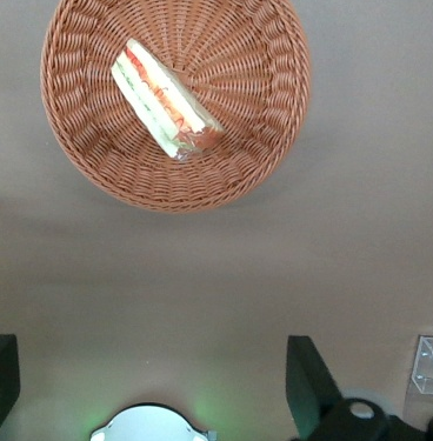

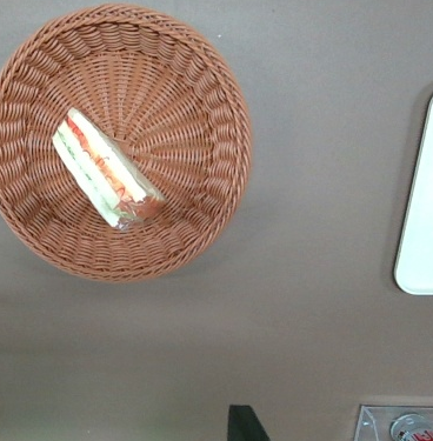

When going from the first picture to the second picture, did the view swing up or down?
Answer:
up
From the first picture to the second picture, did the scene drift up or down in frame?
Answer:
down
